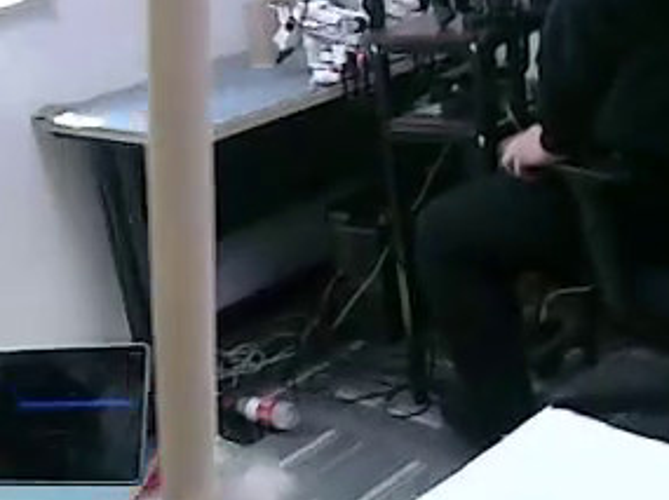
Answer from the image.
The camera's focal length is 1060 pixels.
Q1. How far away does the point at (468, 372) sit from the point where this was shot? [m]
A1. 2.077 meters

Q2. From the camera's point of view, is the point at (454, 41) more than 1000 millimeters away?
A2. yes

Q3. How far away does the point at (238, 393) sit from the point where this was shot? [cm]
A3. 250.4 centimeters

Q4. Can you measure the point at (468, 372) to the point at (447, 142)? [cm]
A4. 45.4 centimeters

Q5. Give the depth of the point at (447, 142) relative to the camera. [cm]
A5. 213.6 centimeters

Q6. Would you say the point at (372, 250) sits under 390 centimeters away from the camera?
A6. yes

